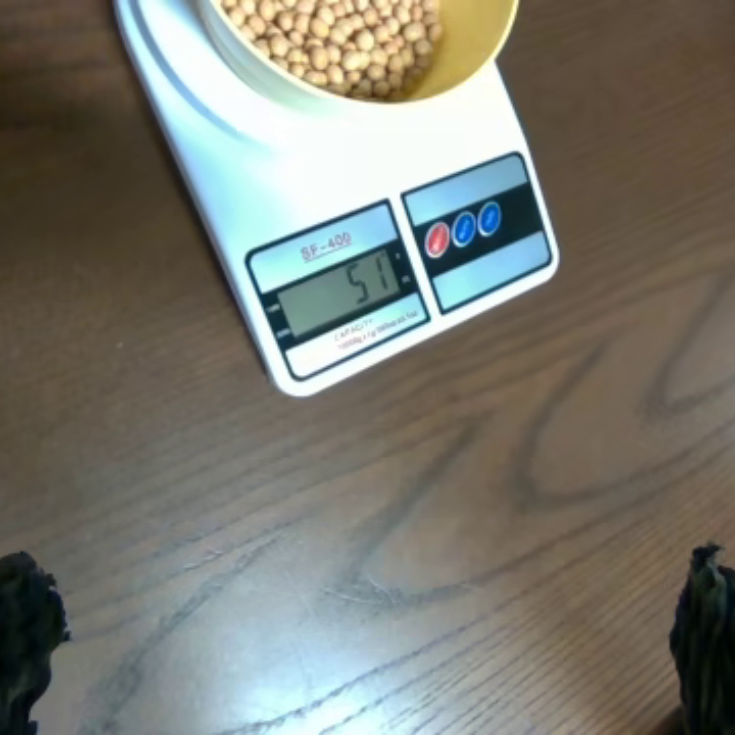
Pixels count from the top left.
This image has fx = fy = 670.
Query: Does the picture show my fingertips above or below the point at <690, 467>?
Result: below
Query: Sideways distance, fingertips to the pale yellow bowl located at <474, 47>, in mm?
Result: 38 mm to the right
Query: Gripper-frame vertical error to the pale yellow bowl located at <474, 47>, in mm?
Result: 71 mm up
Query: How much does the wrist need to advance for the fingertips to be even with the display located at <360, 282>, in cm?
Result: 19.2 cm
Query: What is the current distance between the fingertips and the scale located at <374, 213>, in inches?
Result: 8.1 in
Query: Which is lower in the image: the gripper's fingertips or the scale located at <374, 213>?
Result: the gripper's fingertips
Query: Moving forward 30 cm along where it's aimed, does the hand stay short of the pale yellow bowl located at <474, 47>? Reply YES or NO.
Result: NO
